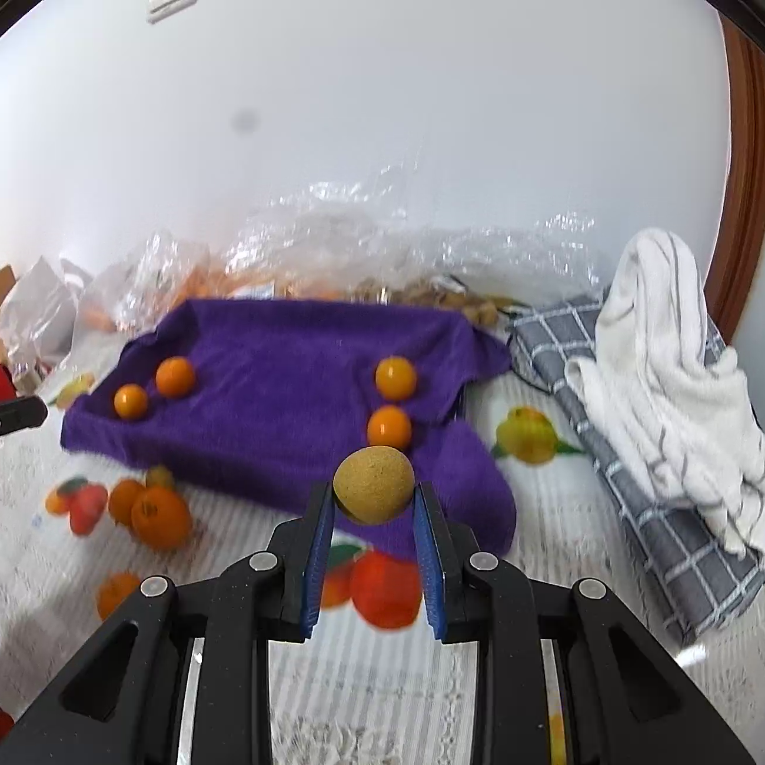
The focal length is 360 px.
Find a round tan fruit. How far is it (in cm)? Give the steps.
Pixel: (372, 483)
Opposite edges: (338, 502), (412, 468)
Span in pixels = √((412 − 338)² + (502 − 468)²) = 81 px
True span ≈ 2.6 cm
Distance from the camera = focal length × true span ÷ span in pixels = 360 × 2.6 ÷ 81 = 11.6 cm
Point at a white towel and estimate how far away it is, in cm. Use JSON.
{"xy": [678, 377], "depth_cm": 18.0}
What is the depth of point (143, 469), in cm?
24.7
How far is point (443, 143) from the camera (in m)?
0.338
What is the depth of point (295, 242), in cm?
39.7
